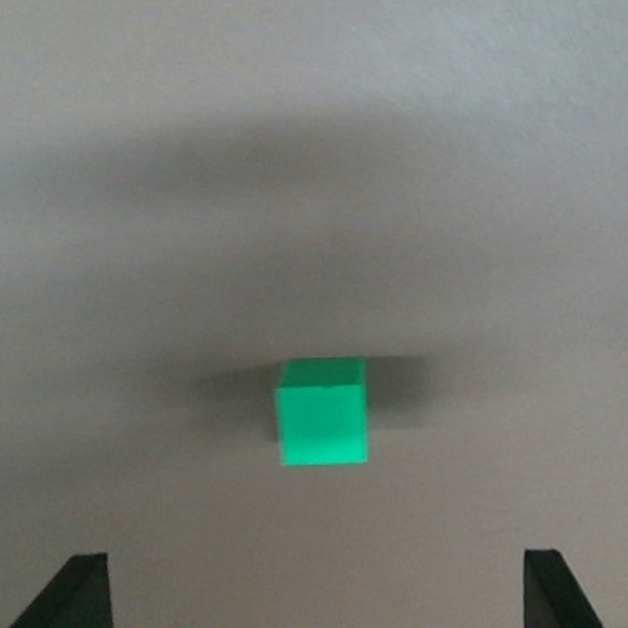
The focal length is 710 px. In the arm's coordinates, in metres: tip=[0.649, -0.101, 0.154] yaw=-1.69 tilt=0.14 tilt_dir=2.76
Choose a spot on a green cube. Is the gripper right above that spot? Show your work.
Green cube: pixel (320, 396)
Spot straight below the gripper: (347, 359)
Error right in the picture ≈ -0.011 m
Error up in the picture ≈ -0.009 m
Picture right, in the arm's axes = (cos(yaw), sin(yaw)) = (cos(-1.69), sin(-1.69)) = (-0.119, -0.993)
Picture up, in the arm's axes = (-sin(yaw), cos(yaw)) = (0.993, -0.119)
Move = error right * picture right + error up * picture up = -0.011 * (-0.119, -0.993) + (-0.009) * (0.993, -0.119) = (-0.008, 0.012) m
Target = tip + move = (0.649, -0.101) + (-0.008, 0.012) = (0.641, -0.089) m
Length of the move = sqrt((-0.008)^2 + 0.012^2) = 0.014 m
Lined up (within 0.02 m)? 0.014 < 0.02, so yes
